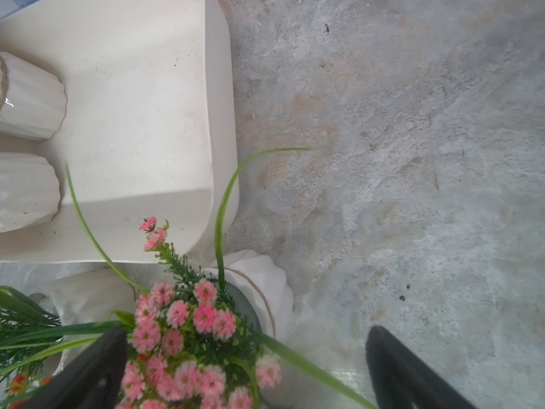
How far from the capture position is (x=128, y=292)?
287 millimetres

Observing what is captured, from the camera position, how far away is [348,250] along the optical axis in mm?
238

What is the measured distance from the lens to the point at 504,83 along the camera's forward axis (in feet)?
0.702

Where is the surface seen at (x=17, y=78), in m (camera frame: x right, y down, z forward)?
(-0.296, -0.137, 0.262)

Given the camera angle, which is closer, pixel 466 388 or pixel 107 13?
pixel 466 388

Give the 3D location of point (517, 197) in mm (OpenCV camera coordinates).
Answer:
(186, -6, 211)

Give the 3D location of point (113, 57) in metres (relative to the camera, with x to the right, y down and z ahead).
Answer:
(-0.202, -0.174, 0.296)

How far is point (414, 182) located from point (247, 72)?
0.625 ft

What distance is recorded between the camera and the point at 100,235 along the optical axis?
0.980ft

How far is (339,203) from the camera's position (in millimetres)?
240

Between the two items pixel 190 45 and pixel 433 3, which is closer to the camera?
pixel 433 3

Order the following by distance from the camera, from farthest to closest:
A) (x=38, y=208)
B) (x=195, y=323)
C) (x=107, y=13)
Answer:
1. (x=38, y=208)
2. (x=107, y=13)
3. (x=195, y=323)

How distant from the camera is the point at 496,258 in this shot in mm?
214

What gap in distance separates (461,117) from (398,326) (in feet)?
0.560

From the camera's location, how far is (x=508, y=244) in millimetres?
212

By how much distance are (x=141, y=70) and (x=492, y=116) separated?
0.354 m

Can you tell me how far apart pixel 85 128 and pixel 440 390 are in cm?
40.3

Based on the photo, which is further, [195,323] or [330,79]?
[330,79]

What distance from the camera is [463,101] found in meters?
0.220

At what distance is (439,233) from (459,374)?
0.104 m

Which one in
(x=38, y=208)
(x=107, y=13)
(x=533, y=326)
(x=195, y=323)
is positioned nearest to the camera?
(x=195, y=323)

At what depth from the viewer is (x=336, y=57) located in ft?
0.797

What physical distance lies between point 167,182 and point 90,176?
0.120 metres
